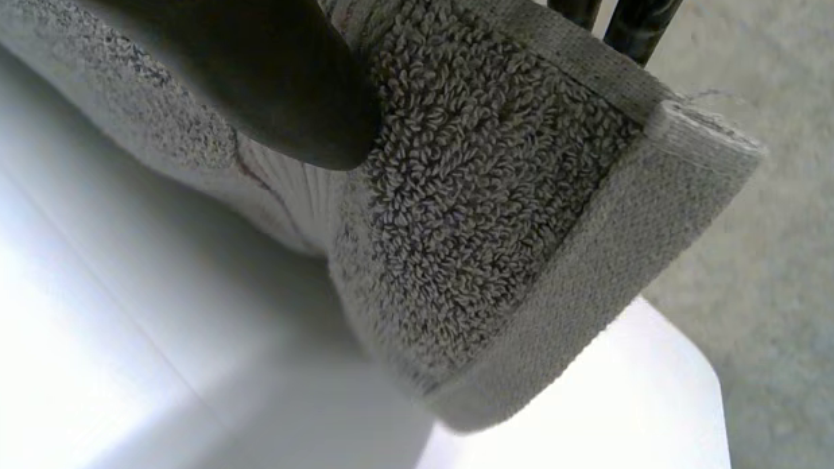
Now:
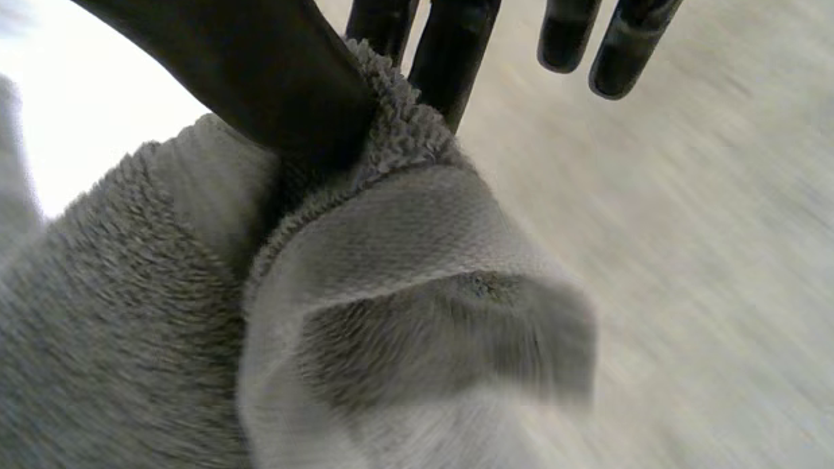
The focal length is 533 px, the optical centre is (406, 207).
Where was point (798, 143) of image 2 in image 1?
out of view
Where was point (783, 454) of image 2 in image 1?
[692, 69]
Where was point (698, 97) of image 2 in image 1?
out of view
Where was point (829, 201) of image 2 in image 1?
out of view
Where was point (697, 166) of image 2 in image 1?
out of view
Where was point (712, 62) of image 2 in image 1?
out of view
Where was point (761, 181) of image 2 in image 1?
out of view
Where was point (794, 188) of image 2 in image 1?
out of view
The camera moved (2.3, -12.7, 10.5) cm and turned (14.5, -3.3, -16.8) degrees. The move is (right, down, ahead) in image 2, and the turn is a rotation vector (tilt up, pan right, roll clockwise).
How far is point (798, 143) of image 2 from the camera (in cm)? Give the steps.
In image 1: out of view, so can't triangulate
Estimated depth: about 49.8 cm
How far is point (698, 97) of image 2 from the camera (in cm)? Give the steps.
In image 1: out of view, so can't triangulate
Estimated depth: about 54.8 cm
